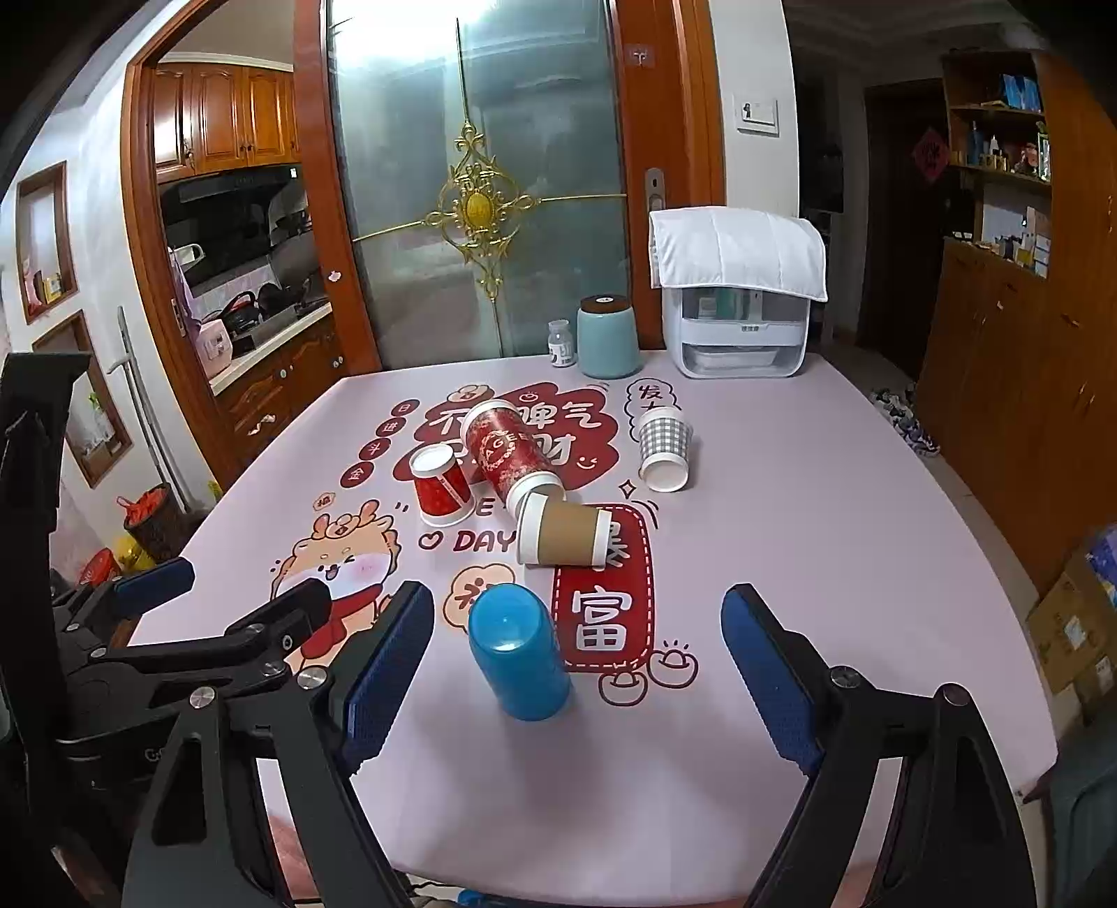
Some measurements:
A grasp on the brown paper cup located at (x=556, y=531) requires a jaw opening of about 8.5 cm.
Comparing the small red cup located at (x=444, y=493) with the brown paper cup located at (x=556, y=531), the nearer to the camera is the brown paper cup.
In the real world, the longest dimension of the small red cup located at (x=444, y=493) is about 9.5 cm.
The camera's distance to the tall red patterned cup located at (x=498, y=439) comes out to 49.2 cm.
